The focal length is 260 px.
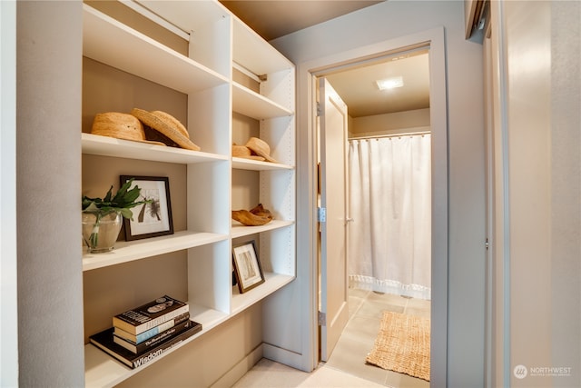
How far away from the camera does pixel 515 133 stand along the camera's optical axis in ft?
2.09

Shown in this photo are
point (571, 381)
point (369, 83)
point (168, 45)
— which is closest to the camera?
point (571, 381)

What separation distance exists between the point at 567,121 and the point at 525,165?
19 cm

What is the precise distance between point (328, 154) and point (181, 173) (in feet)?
3.42

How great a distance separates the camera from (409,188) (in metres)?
3.05

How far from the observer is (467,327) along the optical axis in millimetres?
1367

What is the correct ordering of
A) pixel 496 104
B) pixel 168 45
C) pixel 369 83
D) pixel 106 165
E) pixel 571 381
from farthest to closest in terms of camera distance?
pixel 369 83 → pixel 168 45 → pixel 106 165 → pixel 496 104 → pixel 571 381

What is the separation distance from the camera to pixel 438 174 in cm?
142

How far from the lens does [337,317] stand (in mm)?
2125

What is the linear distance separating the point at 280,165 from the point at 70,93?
3.88 feet

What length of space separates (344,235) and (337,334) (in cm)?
81

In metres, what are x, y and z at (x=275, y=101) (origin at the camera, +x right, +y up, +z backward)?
(-0.11, 0.67, -1.86)

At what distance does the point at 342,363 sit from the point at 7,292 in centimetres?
199

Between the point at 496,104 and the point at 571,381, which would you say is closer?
the point at 571,381

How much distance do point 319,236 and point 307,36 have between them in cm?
142

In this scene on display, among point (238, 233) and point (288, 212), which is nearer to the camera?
point (238, 233)

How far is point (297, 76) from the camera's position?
1.83m

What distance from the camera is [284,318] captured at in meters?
1.90

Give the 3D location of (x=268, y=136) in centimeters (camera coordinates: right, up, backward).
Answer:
(-17, 42, -193)

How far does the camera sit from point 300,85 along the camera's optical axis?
5.96 feet

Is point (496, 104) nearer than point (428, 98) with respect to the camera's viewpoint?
Yes

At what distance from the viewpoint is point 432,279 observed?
57.0 inches

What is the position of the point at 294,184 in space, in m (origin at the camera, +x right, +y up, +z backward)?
(0.03, 0.06, -1.82)
